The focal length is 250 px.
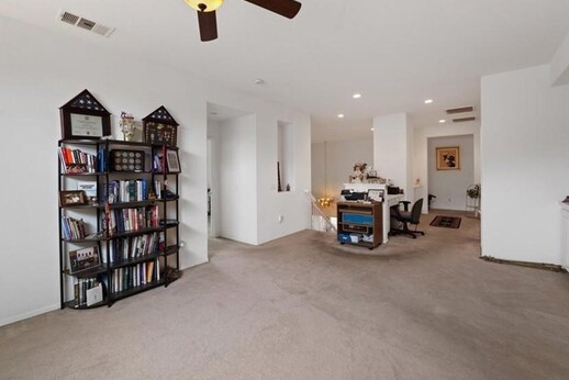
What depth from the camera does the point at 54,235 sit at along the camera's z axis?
98.8 inches

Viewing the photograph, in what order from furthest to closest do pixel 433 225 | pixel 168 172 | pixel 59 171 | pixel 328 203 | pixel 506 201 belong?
pixel 328 203, pixel 433 225, pixel 506 201, pixel 168 172, pixel 59 171

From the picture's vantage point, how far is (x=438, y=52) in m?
2.91

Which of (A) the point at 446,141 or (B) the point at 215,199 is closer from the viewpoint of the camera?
(B) the point at 215,199

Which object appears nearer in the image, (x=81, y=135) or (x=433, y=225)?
(x=81, y=135)

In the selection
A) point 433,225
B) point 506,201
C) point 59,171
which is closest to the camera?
point 59,171

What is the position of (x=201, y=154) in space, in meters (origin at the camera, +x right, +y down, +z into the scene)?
(-1.23, -0.54, 3.71)

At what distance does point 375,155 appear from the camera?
20.6 feet

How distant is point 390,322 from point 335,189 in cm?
808

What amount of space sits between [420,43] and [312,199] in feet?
12.7

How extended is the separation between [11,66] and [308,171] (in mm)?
4878

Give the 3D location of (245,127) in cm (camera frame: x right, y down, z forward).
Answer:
(-74, -118, 470)

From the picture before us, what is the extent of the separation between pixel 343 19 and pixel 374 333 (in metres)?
2.73

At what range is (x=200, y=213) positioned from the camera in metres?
3.74

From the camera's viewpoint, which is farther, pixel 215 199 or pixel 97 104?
pixel 215 199

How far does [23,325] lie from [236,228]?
3.08 m

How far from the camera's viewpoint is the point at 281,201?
5.25 meters

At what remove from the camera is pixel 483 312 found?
8.07 ft

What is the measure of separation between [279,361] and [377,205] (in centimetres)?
330

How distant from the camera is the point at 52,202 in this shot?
2.48 metres

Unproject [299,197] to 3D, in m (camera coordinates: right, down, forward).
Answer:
(0.32, 0.14, 5.70)

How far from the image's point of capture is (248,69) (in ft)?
11.0

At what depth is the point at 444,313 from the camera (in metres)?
2.44
